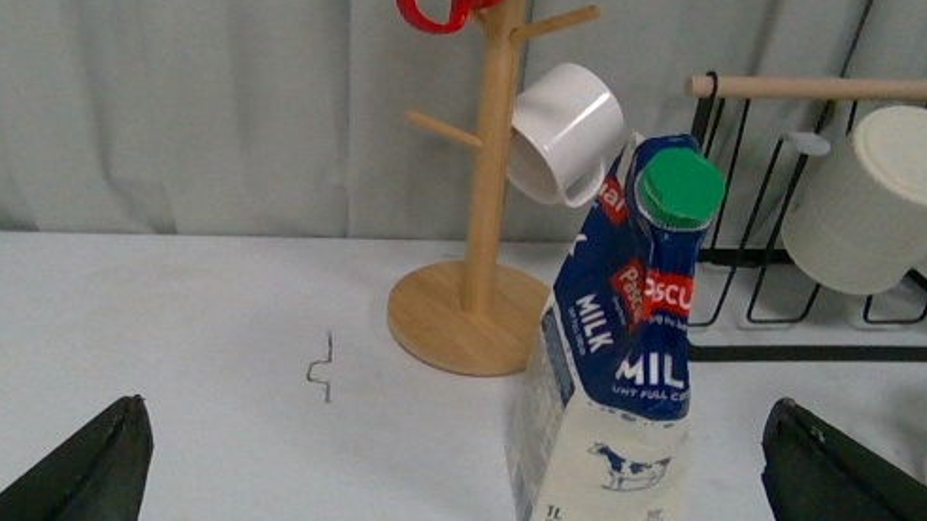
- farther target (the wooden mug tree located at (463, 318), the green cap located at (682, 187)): The wooden mug tree.
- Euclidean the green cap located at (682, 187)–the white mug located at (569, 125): 18.7 cm.
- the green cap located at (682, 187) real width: 3.1 cm.
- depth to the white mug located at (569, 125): 46.5 cm.
